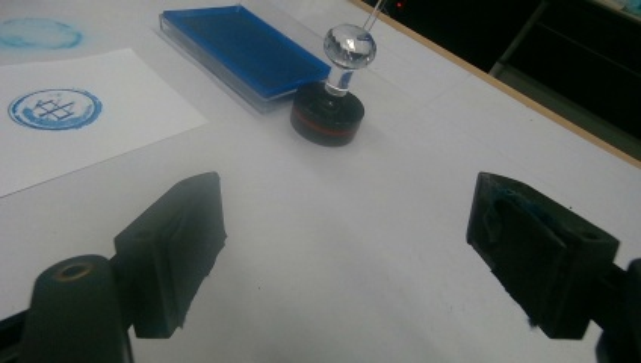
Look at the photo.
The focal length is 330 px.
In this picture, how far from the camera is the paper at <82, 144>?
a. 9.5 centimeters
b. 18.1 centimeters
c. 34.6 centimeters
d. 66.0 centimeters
b. 18.1 centimeters
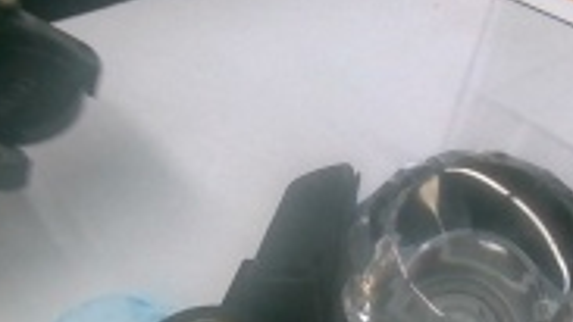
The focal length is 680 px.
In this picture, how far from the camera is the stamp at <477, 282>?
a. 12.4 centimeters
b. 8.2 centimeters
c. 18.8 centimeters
b. 8.2 centimeters
